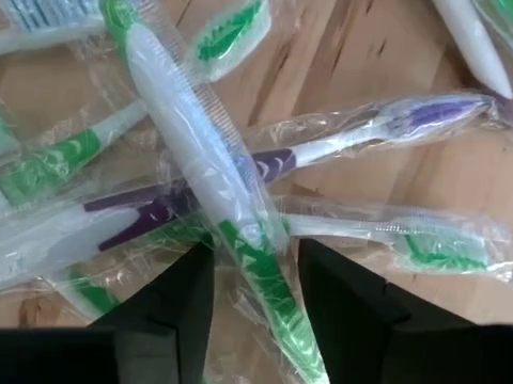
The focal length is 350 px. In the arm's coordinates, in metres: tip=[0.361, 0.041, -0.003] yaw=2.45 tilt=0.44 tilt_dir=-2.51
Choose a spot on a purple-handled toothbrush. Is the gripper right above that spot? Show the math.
Purple-handled toothbrush: pixel (329, 139)
Spot straight below the gripper: (262, 250)
Error right in the picture ≈ 0.023 m
Error up in the picture ≈ 0.036 m
Picture right, in the arm's axes = (cos(yaw), sin(yaw)) = (cos(2.45), sin(2.45)) = (-0.770, 0.638)
Picture up, in the arm's axes = (-sin(yaw), cos(yaw)) = (-0.638, -0.770)
Move = error right × picture right + error up × picture up = 0.023 × (-0.770, 0.638) + 0.036 × (-0.638, -0.770) = (-0.041, -0.013) m
Target = tip + move = (0.361, 0.041) + (-0.041, -0.013) = (0.320, 0.028) m
Distance to move = √((-0.041)² + (-0.013)²) = 0.043 m
Lined up (within 0.02 m)? 0.043 ≥ 0.02, so no
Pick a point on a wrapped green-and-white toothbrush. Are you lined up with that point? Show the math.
Wrapped green-and-white toothbrush: pixel (200, 170)
Spot straight below the gripper: (262, 250)
Error right in the picture ≈ -0.020 m
Error up in the picture ≈ 0.022 m
Picture right, in the arm's axes = (cos(yaw), sin(yaw)) = (cos(2.45), sin(2.45)) = (-0.770, 0.638)
Picture up, in the arm's axes = (-sin(yaw), cos(yaw)) = (-0.638, -0.770)
Move = error right × picture right + error up × picture up = -0.020 × (-0.770, 0.638) + 0.022 × (-0.638, -0.770) = (0.001, -0.030) m
Target = tip + move = (0.361, 0.041) + (0.001, -0.030) = (0.362, 0.011) m
Distance to move = √(0.001² + (-0.030)²) = 0.030 m
Lined up (within 0.02 m)? 0.030 ≥ 0.02, so no
